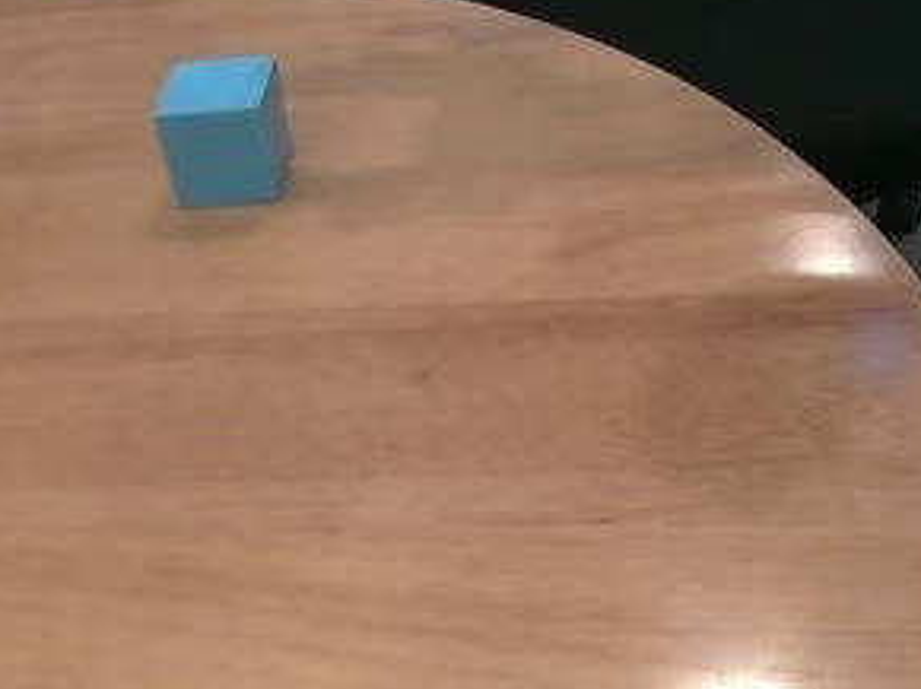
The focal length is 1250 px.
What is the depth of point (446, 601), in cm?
23.6
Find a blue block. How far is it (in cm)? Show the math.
Position in the image: (223, 128)
Opposite edges: (215, 58), (232, 203)
Size in the image = sqrt((232 - 215)**2 + (203 - 58)**2) = 146 px
Actual size ~ 4.1 cm
Distance from the camera = focal length * actual size / size in the image = 1250 * 4.1 / 146 = 35.1 cm
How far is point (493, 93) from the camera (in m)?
0.382
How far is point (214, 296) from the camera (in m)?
0.321
